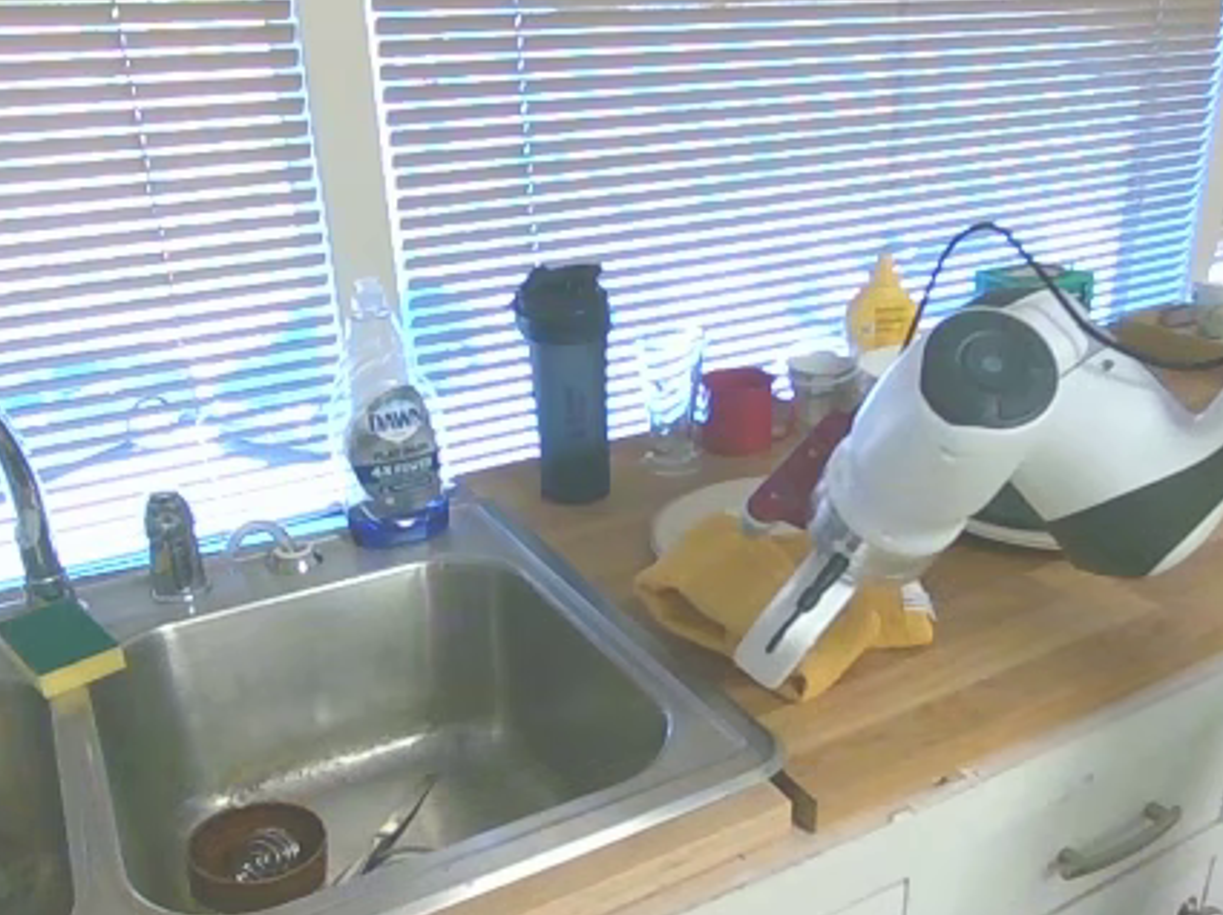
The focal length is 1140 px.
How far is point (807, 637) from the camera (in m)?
0.685
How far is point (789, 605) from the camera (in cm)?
68.8
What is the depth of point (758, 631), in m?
0.702
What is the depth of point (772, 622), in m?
0.692
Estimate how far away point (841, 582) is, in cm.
70.2
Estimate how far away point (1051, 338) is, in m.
0.601
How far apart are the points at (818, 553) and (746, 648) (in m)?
0.075
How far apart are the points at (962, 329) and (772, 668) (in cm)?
24.6
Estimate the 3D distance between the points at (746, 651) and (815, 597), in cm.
6.9
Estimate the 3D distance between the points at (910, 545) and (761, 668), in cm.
13.1
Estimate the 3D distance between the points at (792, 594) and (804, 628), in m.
0.022
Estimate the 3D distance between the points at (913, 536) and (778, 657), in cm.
11.7
